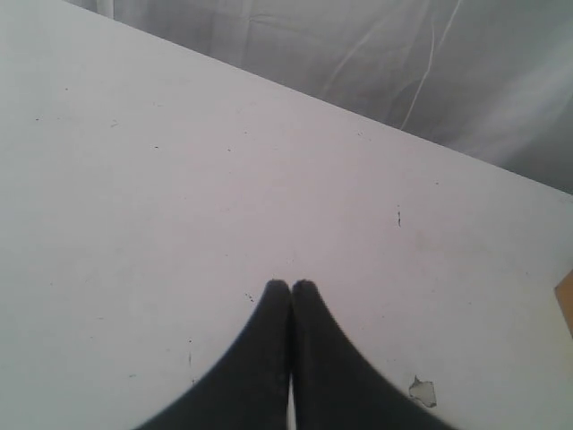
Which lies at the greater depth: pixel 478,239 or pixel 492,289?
The farther one is pixel 478,239.
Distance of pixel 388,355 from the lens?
Roughly 33.9cm from the viewpoint.
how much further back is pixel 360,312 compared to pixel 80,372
About 10.8cm.
